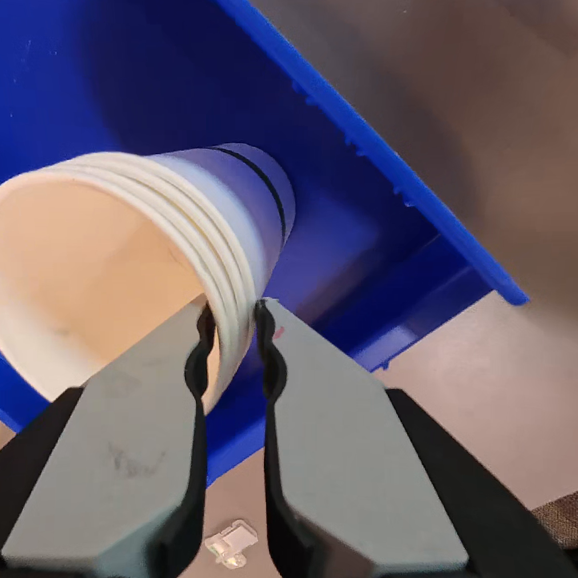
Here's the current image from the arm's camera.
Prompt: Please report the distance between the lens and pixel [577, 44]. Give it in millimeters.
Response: 204 mm

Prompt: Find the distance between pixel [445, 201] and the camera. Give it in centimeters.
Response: 23.4 cm

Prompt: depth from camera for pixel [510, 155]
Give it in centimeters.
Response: 22.2 cm

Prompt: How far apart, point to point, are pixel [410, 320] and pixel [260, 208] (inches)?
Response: 3.3 in

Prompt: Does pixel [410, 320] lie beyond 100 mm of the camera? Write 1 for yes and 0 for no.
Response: 1

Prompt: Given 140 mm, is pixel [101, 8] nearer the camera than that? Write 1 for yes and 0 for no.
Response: 0

